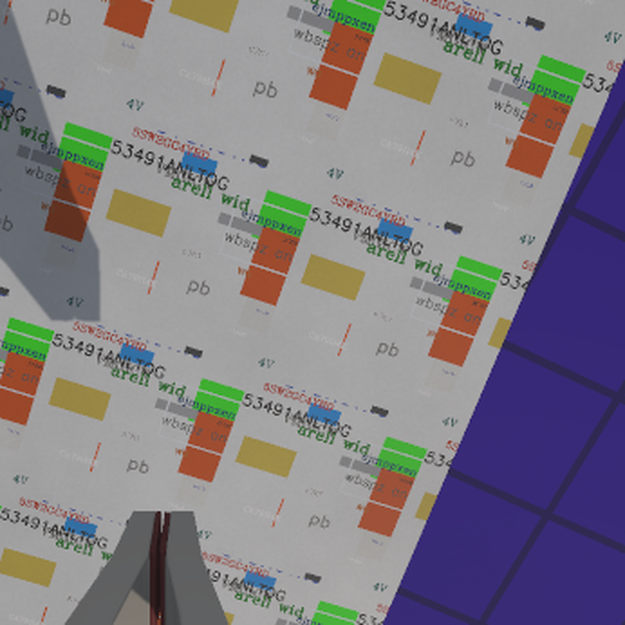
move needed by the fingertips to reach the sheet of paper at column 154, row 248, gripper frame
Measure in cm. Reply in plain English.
From the current fingertip position, the sheet of paper is reached by moving 0.5 cm left, 5.3 cm up and 5.0 cm forward.

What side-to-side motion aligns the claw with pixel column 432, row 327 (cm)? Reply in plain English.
The lateral offset of pixel column 432, row 327 from the gripper fingertips is 6.6 cm right.

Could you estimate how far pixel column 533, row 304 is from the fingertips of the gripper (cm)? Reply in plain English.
The Euclidean distance from the gripper fingertips to pixel column 533, row 304 is 11.1 cm.

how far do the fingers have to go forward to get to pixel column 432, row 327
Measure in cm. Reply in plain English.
Counting only the direction the gripper points, pixel column 432, row 327 is ahead of the jaw tips by 5.0 cm.

